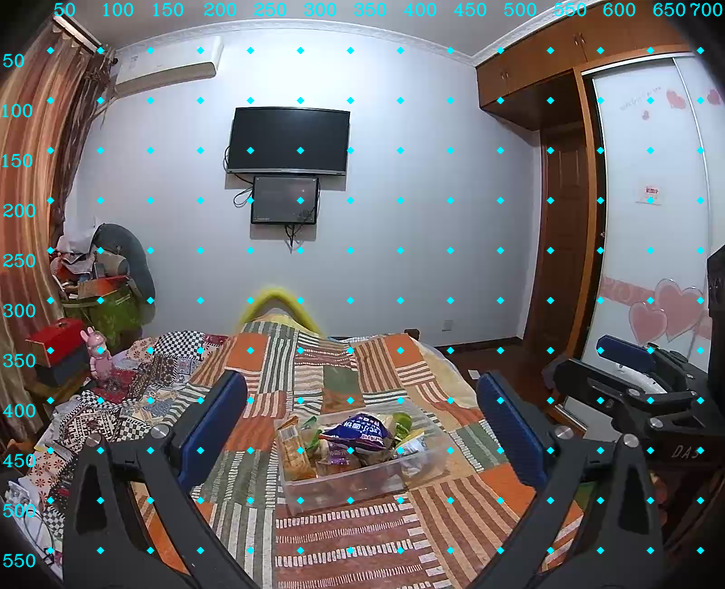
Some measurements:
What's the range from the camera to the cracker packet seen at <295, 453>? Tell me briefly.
0.3 meters or so.
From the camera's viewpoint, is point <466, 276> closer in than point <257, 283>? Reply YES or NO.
NO
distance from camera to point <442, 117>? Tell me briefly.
Depth: 1.7 meters.
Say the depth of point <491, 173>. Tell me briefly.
1.9 meters from the camera.
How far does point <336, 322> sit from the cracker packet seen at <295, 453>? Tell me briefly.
Roughly 1.5 meters.
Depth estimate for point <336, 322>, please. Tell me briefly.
That's 1.9 meters.
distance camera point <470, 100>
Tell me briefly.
It's roughly 1.7 meters from the lens.
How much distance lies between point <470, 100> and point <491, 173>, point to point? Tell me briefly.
I'd say 0.6 meters.
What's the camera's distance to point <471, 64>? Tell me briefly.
Its depth is about 1.6 meters.
